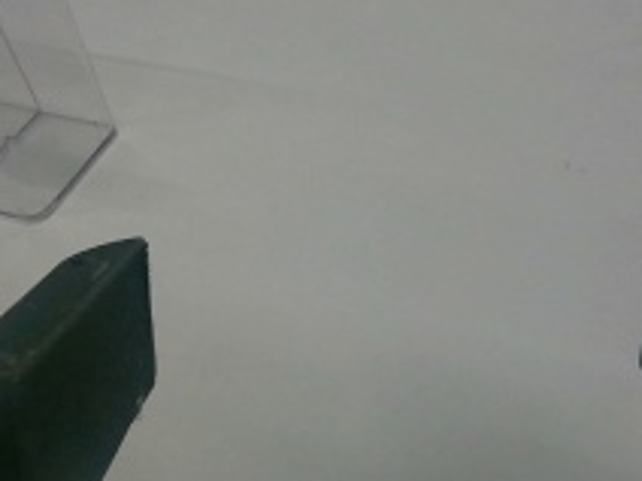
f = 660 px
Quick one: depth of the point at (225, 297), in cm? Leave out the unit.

22.2

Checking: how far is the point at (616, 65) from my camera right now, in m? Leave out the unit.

0.283

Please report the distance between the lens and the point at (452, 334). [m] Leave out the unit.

0.205

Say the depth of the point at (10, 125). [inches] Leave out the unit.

9.4

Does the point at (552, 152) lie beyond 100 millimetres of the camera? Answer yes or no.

yes

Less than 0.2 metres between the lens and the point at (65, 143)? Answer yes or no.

no

